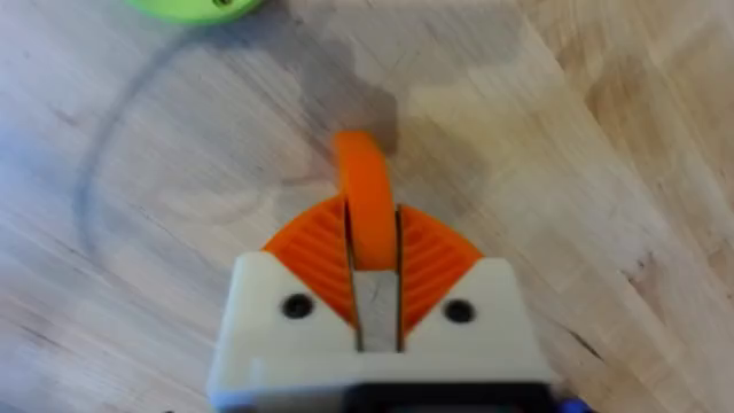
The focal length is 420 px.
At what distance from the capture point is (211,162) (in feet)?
0.766

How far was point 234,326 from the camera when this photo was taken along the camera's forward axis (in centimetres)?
12.5

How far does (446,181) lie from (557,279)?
0.125 metres

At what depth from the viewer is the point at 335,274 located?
6.26 inches

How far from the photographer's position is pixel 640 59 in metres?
0.258

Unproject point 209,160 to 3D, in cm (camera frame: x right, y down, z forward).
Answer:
(-9.0, -2.2, 23.3)

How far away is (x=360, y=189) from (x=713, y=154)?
270 mm

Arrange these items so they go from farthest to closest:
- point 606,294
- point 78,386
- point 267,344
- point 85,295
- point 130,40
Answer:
point 606,294, point 78,386, point 85,295, point 130,40, point 267,344

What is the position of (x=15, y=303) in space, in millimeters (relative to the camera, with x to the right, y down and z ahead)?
(-207, 60, 243)

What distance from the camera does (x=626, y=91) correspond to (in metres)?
0.264

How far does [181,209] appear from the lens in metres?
0.240

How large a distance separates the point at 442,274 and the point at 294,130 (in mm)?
126

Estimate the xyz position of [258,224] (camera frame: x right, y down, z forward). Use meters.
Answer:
(-0.068, 0.014, 0.252)

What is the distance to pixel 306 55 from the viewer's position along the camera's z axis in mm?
221

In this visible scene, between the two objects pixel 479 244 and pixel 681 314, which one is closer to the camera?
pixel 479 244

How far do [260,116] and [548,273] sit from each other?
0.752 feet

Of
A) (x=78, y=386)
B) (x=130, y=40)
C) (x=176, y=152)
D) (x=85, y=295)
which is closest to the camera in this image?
(x=130, y=40)

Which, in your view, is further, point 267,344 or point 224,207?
point 224,207

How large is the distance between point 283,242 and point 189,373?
0.177m

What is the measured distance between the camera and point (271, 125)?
232mm

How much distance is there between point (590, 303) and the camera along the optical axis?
1.074 feet

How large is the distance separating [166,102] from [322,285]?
136mm

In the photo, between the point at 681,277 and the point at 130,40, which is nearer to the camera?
the point at 130,40
